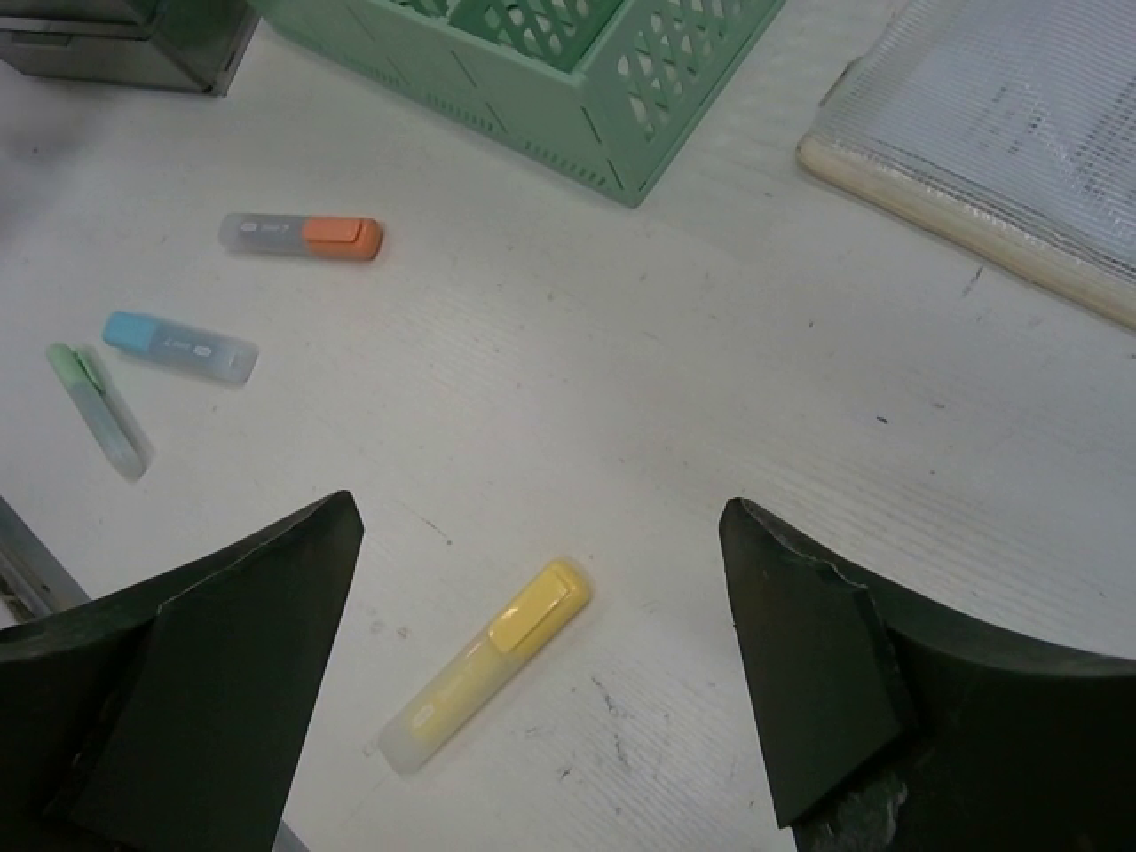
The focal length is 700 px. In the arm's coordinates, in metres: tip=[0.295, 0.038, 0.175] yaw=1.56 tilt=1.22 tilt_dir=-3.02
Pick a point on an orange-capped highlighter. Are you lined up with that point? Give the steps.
Orange-capped highlighter: pixel (345, 238)
Where the gripper would land if it went straight down: (677, 586)
Gap right in the image ≈ -0.175 m
Gap up in the image ≈ 0.193 m
Image right, in the arm's axes = (cos(yaw), sin(yaw)) = (cos(1.56), sin(1.56)) = (0.011, 1.000)
Image up, in the arm's axes = (-sin(yaw), cos(yaw)) = (-1.000, 0.011)
Move = gap right × image right + gap up × image up = -0.175 × (0.011, 1.000) + 0.193 × (-1.000, 0.011) = (-0.195, -0.173) m
Target = tip + move = (0.295, 0.038) + (-0.195, -0.173) = (0.100, -0.135) m
Length of the move = √((-0.195)² + (-0.173)²) = 0.261 m
Lined up (within 0.02 m)? 0.261 ≥ 0.02, so no
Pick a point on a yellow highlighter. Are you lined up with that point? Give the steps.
Yellow highlighter: pixel (558, 593)
Where the gripper would land if it went straight down: (677, 586)
Gap right in the image ≈ -0.049 m
Gap up in the image ≈ -0.004 m
Image right, in the arm's axes = (cos(yaw), sin(yaw)) = (cos(1.56), sin(1.56)) = (0.011, 1.000)
Image up, in the arm's axes = (-sin(yaw), cos(yaw)) = (-1.000, 0.011)
Move = gap right × image right + gap up × image up = -0.049 × (0.011, 1.000) + (-0.004) × (-1.000, 0.011) = (0.003, -0.049) m
Target = tip + move = (0.295, 0.038) + (0.003, -0.049) = (0.298, -0.011) m
Length of the move = √(0.003² + (-0.049)²) = 0.049 m
Lined up (within 0.02 m)? 0.049 ≥ 0.02, so no
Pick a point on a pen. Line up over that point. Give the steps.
Pen: pixel (73, 368)
Where the gripper would land if it went straight down: (677, 586)
Gap right in the image ≈ -0.380 m
Gap up in the image ≈ 0.143 m
Image right, in the arm's axes = (cos(yaw), sin(yaw)) = (cos(1.56), sin(1.56)) = (0.011, 1.000)
Image up, in the arm's axes = (-sin(yaw), cos(yaw)) = (-1.000, 0.011)
Move = gap right × image right + gap up × image up = -0.380 × (0.011, 1.000) + 0.143 × (-1.000, 0.011) = (-0.147, -0.378) m
Target = tip + move = (0.295, 0.038) + (-0.147, -0.378) = (0.148, -0.340) m
Length of the move = √((-0.147)² + (-0.378)²) = 0.406 m
Lined up before the move (within 0.02 m)? 0.406 ≥ 0.02, so no
